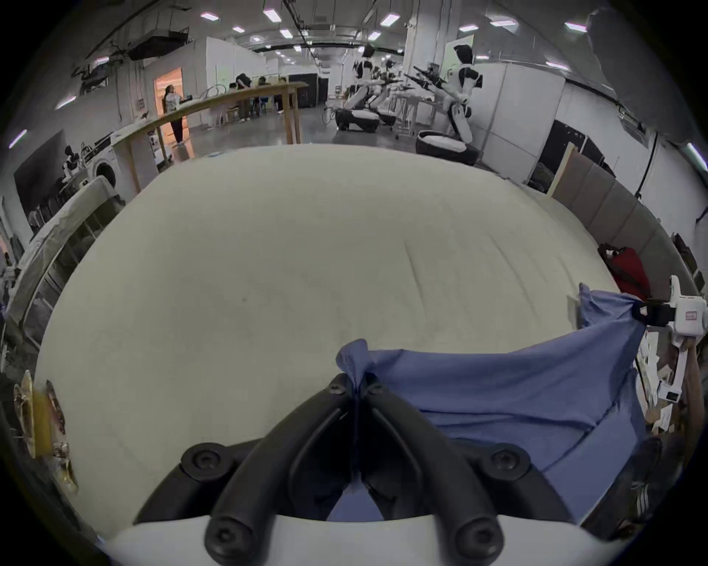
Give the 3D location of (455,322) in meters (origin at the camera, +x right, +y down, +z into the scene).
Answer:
(0.124, 0.048, 0.234)

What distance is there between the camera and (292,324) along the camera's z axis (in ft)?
0.716

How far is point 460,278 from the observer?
0.926ft

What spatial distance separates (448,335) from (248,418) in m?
0.228

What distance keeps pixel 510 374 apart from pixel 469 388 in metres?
0.047

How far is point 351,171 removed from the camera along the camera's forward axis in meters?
0.505

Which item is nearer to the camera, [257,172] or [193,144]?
[257,172]

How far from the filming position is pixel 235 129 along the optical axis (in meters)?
3.533

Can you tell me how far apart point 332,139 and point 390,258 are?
2972 millimetres

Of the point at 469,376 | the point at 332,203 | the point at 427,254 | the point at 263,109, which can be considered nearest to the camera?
the point at 469,376

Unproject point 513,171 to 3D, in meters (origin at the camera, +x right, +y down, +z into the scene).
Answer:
(2.109, -1.494, 1.993)

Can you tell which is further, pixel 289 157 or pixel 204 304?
pixel 289 157

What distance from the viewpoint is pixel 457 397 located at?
14.1cm

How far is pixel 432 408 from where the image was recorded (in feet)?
0.453

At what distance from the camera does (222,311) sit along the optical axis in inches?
8.59

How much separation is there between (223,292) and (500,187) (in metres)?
0.924

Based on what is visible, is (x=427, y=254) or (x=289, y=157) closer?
(x=427, y=254)

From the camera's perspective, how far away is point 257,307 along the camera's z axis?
0.227 metres

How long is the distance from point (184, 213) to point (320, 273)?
1.249ft

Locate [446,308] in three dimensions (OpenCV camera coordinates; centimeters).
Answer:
(11.6, 3.1, 24.7)

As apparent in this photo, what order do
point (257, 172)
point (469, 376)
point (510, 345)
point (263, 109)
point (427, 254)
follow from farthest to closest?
1. point (263, 109)
2. point (257, 172)
3. point (427, 254)
4. point (510, 345)
5. point (469, 376)

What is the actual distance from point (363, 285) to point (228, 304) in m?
0.169

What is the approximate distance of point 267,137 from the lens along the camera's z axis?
8.916 feet
